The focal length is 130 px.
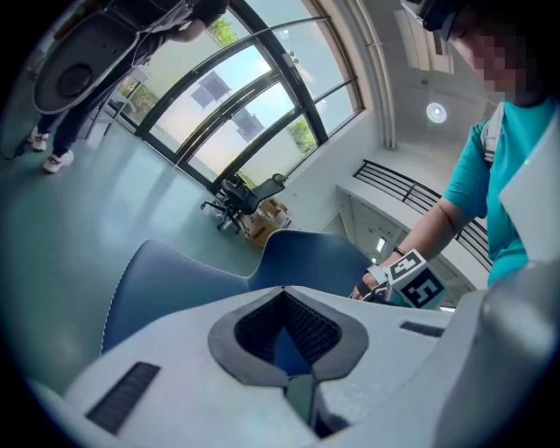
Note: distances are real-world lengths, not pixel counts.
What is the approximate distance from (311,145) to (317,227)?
2502 mm

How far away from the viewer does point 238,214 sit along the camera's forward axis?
2483 mm

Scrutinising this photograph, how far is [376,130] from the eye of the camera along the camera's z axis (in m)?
3.060

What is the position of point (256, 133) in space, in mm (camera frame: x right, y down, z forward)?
(-466, -1644, 2132)

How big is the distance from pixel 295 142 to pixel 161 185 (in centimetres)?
256.2

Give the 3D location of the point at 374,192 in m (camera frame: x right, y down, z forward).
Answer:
(2.282, -0.743, 2.837)

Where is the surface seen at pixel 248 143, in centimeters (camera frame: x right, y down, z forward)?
(-62.7, -145.4, 217.8)

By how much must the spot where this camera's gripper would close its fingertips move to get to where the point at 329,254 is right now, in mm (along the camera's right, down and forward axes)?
(153, 53, 321)

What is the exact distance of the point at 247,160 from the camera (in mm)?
2293

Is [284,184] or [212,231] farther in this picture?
[284,184]

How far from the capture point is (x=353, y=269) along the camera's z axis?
1.215 ft

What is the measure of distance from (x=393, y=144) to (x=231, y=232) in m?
5.204

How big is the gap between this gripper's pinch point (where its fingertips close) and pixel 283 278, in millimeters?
369

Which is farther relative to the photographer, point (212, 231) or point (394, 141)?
point (394, 141)

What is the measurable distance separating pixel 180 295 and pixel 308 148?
3.343m

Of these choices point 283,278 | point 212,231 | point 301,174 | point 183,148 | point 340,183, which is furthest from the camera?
point 340,183

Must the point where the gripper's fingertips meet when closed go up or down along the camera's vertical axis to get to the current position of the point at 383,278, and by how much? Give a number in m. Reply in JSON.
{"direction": "down", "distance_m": 0.043}

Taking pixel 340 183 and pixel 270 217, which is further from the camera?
pixel 340 183

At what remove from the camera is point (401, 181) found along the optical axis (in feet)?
8.898

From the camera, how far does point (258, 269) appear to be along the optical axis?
50.2 cm

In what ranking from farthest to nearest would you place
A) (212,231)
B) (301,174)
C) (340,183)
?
1. (340,183)
2. (301,174)
3. (212,231)

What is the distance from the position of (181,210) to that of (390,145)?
5.618 metres

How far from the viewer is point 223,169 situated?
2231mm

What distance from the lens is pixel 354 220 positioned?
5.037 m

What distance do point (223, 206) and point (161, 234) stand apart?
113.3cm

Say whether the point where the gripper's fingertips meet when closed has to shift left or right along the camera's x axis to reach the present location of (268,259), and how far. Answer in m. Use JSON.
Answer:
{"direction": "left", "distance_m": 0.062}

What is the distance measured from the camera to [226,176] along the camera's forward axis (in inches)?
89.80
